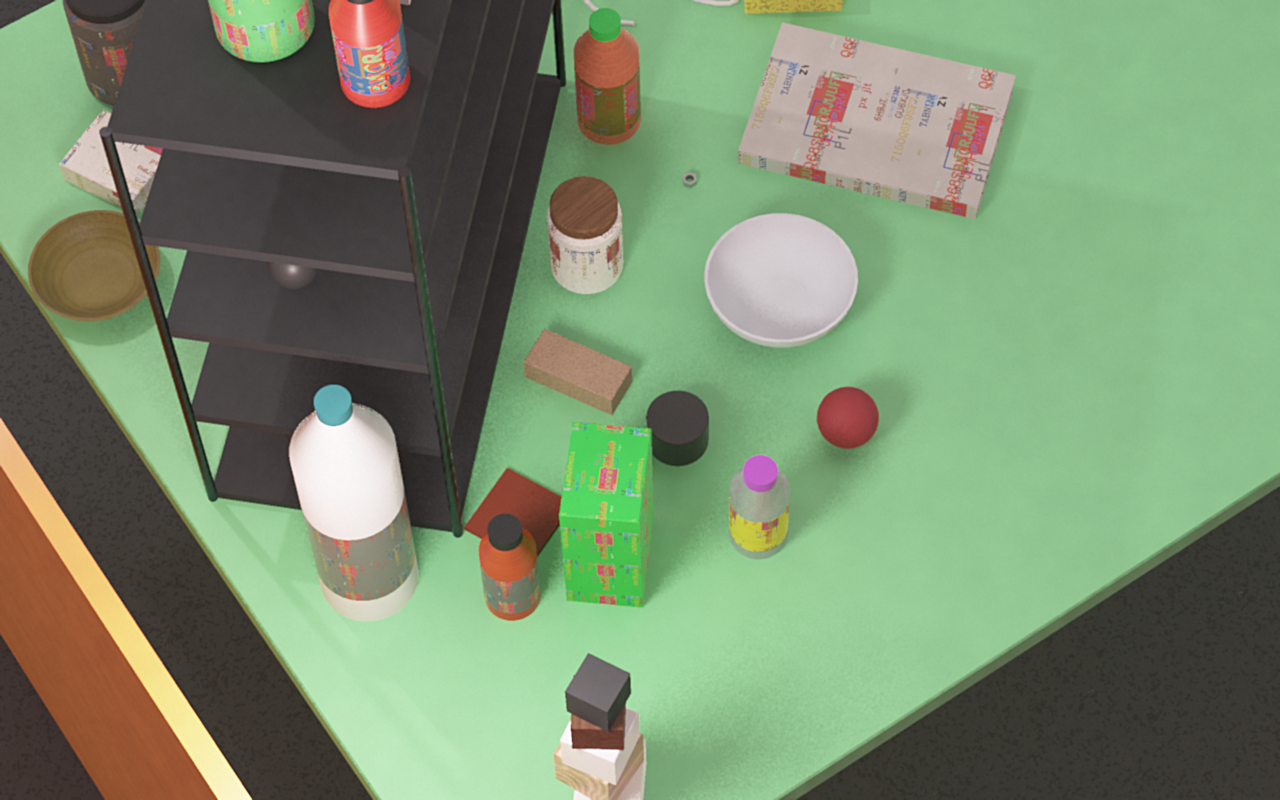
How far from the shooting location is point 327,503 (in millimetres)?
2448

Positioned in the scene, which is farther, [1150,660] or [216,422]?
[1150,660]

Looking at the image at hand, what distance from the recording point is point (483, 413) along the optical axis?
2726 mm

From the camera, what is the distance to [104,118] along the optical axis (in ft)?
9.46

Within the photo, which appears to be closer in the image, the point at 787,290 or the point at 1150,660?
the point at 787,290

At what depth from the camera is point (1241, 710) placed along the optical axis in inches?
136.80

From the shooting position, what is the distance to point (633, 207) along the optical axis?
285.2 centimetres

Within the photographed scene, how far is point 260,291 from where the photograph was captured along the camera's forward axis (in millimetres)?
2466

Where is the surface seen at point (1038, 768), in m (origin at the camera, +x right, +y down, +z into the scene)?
(0.461, 0.427, 3.442)

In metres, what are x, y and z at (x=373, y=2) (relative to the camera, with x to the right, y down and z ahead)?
(-0.191, -0.285, 2.131)

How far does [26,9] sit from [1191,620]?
175.6 centimetres

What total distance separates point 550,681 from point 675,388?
317 millimetres

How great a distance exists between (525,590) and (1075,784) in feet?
3.52

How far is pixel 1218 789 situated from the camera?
342.5 cm

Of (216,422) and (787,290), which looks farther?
(787,290)

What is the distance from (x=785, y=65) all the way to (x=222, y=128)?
844 mm

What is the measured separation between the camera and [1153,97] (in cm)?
290.8

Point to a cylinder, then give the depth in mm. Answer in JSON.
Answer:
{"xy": [678, 427], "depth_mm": 2680}
